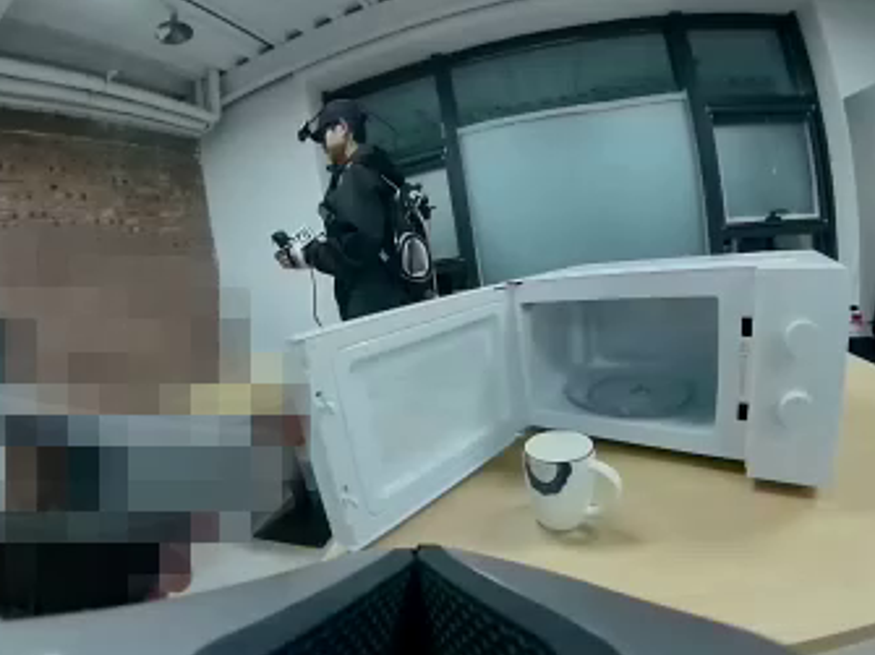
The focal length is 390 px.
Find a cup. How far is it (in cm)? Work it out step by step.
Location: (562, 468)
Edges: (528, 494), (598, 459)
Size in pixels = √((598 − 528)² + (494 − 459)²) = 78 px
Actual size ≈ 8.2 cm
Distance = focal length × actual size / size in pixels = 390 × 8.2 / 78 = 41.0 cm
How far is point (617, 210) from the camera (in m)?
2.274
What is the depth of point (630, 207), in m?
2.243
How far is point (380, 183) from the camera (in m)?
1.411
